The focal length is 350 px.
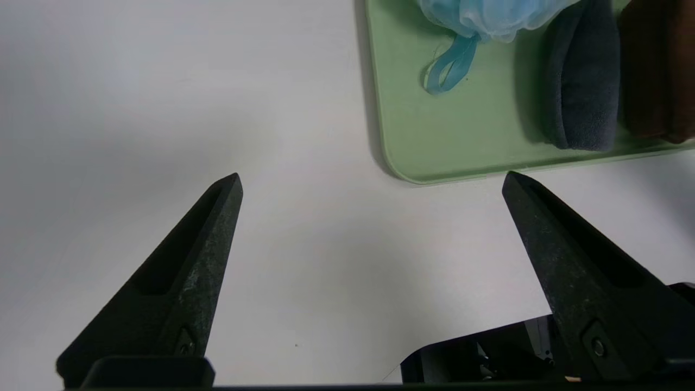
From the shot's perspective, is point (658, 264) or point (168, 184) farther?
point (658, 264)

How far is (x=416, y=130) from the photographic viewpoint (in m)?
0.297

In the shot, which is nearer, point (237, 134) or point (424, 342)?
point (237, 134)

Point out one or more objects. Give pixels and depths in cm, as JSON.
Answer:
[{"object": "brown rolled towel", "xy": [657, 70], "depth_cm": 30.6}, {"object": "green tray", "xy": [461, 147], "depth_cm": 30.7}, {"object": "dark grey rolled towel", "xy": [583, 82], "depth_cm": 27.9}, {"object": "light blue pouf", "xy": [488, 17], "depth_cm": 23.7}]

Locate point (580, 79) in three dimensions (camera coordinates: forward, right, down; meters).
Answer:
(0.279, 0.191, -0.092)

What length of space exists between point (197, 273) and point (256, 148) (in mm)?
197

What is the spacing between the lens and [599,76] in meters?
0.275

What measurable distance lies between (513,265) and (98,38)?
0.383 metres

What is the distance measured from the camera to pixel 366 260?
29.3cm

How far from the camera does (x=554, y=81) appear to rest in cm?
28.8

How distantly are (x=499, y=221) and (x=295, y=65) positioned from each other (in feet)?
0.736

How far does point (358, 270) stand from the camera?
0.292 metres

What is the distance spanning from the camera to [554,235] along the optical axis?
0.305 ft

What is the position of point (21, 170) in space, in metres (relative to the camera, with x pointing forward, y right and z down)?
(0.239, -0.222, -0.015)

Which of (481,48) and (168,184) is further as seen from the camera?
(481,48)

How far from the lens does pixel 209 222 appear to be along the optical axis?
0.095 metres

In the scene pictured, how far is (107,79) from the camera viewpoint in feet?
0.813
